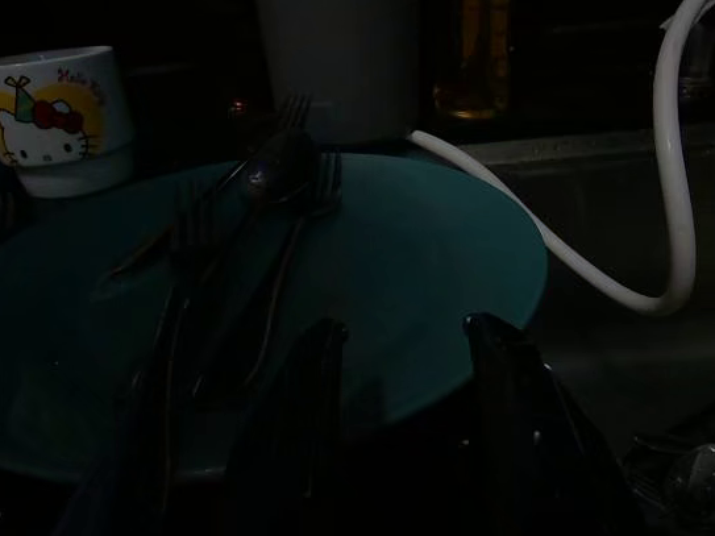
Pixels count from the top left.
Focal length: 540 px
Operator: The surface at column 190, row 204 and the surface at column 470, row 36: how much farther off is the second one? Report lengths in centimeters. Number only.
Robot: 13.3
Operator: Depth to the surface at column 673, row 279, please. Report lengths in centimeters. Number only.
Robot: 27.6
Operator: Would the surface at column 449, row 268 be farther from the viewpoint than the surface at column 670, row 42? Yes or no?
Robot: No
Operator: What is the distance between the camera and the surface at column 221, row 321? Report lengths in centimeters. Number only.
Robot: 18.7
